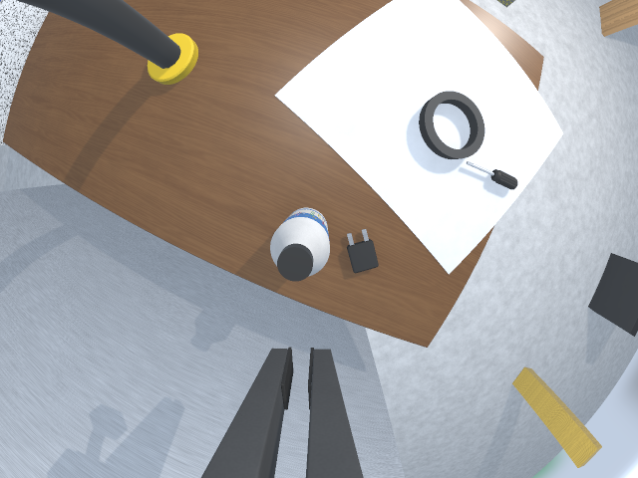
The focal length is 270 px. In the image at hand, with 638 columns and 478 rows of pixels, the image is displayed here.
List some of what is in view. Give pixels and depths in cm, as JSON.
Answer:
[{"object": "charger", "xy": [362, 253], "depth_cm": 38.0}, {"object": "bottle", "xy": [304, 235], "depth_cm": 24.8}, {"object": "screwdriver", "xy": [498, 176], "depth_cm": 34.6}]

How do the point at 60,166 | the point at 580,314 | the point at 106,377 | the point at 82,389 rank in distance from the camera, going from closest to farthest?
the point at 82,389
the point at 106,377
the point at 60,166
the point at 580,314

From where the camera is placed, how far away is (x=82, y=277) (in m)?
0.40

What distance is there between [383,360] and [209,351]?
119.3cm

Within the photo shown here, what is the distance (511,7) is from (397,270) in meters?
1.90

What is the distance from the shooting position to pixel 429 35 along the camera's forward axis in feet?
1.04

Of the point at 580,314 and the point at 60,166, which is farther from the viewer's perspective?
the point at 580,314

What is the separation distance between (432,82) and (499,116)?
5.21 inches

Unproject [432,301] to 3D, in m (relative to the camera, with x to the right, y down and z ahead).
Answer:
(0.188, 0.104, 0.412)

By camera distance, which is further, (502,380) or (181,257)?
(502,380)

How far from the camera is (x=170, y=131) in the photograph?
0.36m

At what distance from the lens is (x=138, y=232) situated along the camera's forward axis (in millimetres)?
707

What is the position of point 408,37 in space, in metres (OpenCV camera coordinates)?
(0.139, -0.315, 0.321)

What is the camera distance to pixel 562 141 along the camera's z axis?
1083 mm

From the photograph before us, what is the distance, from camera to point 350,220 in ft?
1.27

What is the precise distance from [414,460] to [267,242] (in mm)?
2396

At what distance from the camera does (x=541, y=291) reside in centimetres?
128.4

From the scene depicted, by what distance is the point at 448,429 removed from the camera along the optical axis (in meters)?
1.53
